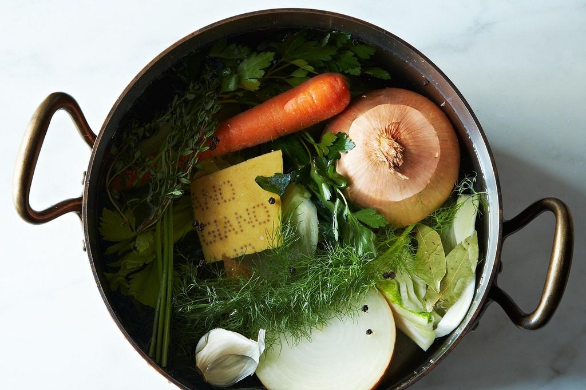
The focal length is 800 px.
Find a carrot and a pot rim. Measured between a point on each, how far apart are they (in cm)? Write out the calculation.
Carrot: pixel (270, 119), depth ≈ 53.5 cm
Pot rim: pixel (374, 28), depth ≈ 49.6 cm
Difference in the image plane ≈ 8.3 cm
Depth difference = 53.5 - 49.6 = 3.9 cm
Total distance = sqrt(difference in the image plane^2 + depth difference^2) = sqrt(8.3^2 + 3.9^2) = 9.2 cm
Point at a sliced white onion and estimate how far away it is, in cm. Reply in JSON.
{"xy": [335, 352], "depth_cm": 51.5}
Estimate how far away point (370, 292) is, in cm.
51.7
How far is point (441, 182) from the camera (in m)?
0.507
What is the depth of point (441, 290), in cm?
51.3
